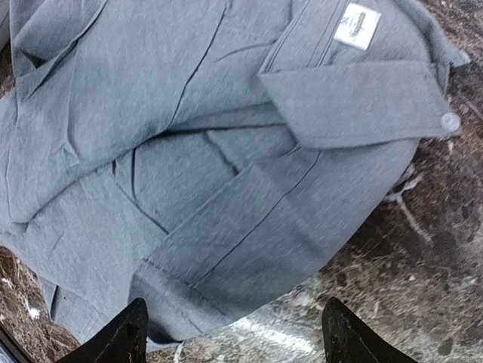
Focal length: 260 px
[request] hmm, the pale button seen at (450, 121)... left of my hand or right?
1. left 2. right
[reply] 2
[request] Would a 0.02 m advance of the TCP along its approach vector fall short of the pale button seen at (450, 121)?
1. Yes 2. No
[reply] 1
